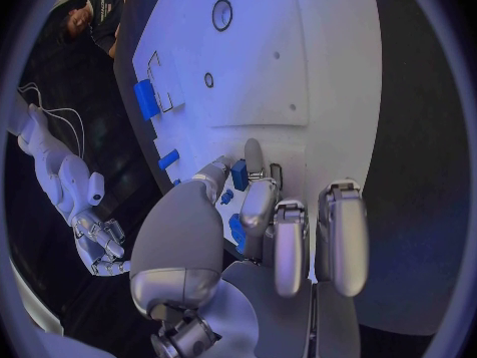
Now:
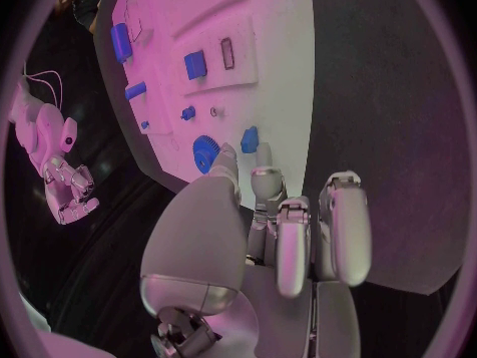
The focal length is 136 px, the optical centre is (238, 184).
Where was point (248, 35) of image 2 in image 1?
[299, 166]
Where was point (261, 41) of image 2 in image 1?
[310, 173]
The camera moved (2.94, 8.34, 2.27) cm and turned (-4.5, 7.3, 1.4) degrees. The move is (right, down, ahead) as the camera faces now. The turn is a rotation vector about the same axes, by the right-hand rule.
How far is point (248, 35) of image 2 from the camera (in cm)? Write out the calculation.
Same point in image 1: (299, 166)
Lens distortion: too large to triangulate
Estimated depth ≈ 9.2 cm
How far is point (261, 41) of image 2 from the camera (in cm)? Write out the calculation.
Same point in image 1: (310, 173)
Lens distortion: too large to triangulate
Estimated depth ≈ 9.4 cm
